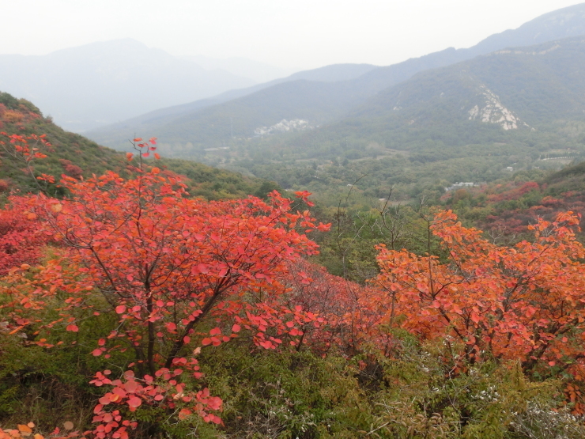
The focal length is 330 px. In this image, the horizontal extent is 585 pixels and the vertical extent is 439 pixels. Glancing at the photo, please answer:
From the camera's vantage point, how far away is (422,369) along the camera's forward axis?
160 inches

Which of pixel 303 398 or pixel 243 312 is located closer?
pixel 303 398

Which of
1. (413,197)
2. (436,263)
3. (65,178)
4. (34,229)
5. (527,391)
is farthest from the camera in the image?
(413,197)

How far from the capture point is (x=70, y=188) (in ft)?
15.2

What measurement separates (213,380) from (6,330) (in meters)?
2.63

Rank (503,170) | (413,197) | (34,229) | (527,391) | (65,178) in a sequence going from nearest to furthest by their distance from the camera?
(527,391), (65,178), (34,229), (413,197), (503,170)

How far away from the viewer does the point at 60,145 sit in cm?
2963

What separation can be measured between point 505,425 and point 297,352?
2997 millimetres

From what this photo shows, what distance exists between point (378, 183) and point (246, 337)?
73009 mm

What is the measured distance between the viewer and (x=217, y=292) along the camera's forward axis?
13.6ft

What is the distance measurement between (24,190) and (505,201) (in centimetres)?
4209

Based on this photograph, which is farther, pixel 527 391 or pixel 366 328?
pixel 366 328

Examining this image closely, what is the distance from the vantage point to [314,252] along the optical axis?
16.6 feet

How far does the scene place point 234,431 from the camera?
4.15 meters

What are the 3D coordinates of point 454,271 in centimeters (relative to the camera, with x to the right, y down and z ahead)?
(371, 122, 729)

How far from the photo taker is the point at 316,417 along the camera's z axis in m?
4.13

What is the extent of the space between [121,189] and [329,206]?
36677 mm

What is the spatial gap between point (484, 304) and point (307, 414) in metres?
3.15

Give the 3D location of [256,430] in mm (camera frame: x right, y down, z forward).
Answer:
(-440, 2644, 3977)

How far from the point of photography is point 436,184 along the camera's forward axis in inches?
2568

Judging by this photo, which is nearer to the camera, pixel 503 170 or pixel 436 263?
pixel 436 263

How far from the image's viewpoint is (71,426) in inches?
147

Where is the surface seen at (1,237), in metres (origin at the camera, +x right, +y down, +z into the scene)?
(-7.98, 0.58, 9.82)
